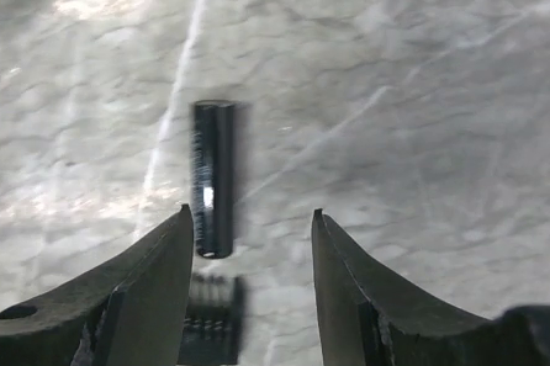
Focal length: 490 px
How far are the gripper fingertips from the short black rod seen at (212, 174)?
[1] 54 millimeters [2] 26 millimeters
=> [1]
